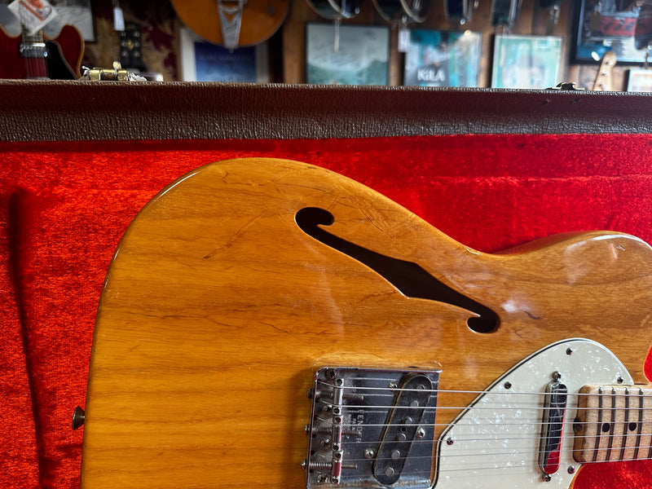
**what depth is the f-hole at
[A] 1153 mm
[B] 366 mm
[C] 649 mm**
B

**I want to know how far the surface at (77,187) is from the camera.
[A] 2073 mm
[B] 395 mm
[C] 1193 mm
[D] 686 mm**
B

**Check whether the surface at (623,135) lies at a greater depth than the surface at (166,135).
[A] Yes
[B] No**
A

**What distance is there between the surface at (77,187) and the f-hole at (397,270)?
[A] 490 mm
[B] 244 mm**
B

